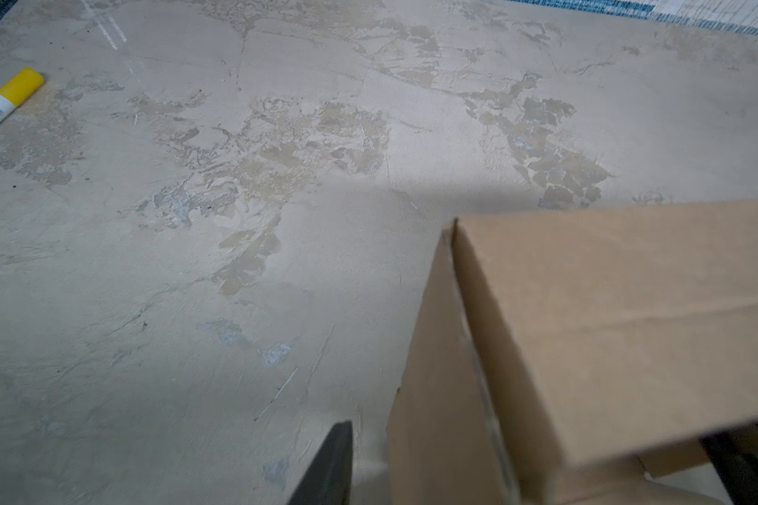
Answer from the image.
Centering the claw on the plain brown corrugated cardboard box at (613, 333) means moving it 0.042 m to the right and 0.049 m up.
